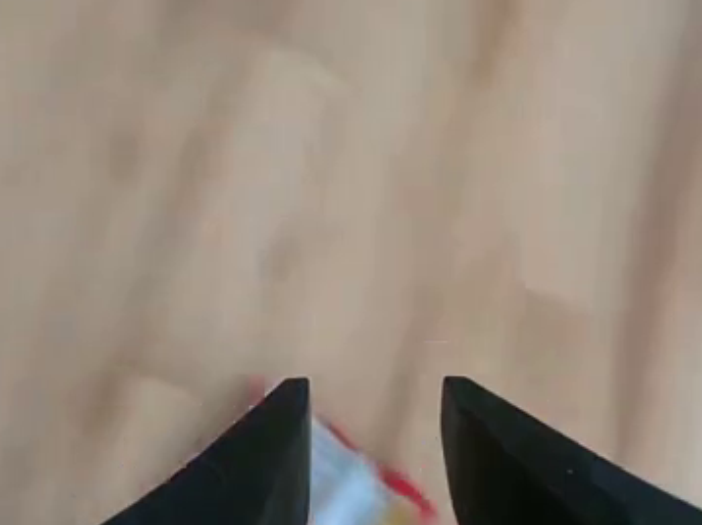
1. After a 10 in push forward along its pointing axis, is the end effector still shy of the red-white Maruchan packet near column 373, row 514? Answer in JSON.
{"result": false}
